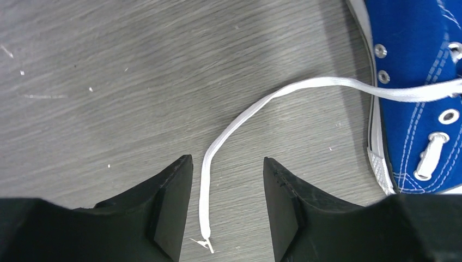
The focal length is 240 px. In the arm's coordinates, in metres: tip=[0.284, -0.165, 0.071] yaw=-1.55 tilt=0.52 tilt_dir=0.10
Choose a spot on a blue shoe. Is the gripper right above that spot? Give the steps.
Blue shoe: pixel (411, 30)
Where the gripper would land: (229, 131)
Gap right in the picture ~ 0.096 m
Gap up in the picture ~ 0.077 m
Picture right, in the arm's axes = (cos(yaw), sin(yaw)) = (cos(-1.55), sin(-1.55)) = (0.021, -1.000)
Picture up, in the arm's axes = (-sin(yaw), cos(yaw)) = (1.000, 0.021)
Move = gap right * picture right + gap up * picture up = 0.096 * (0.021, -1.000) + 0.077 * (1.000, 0.021) = (0.079, -0.094) m
Goal = tip + move = (0.284, -0.165) + (0.079, -0.094) = (0.363, -0.259) m
Length of the move = sqrt(0.079**2 + (-0.094)**2) = 0.123 m
Lined up (within 0.02 m)? 0.123 >= 0.02, so no
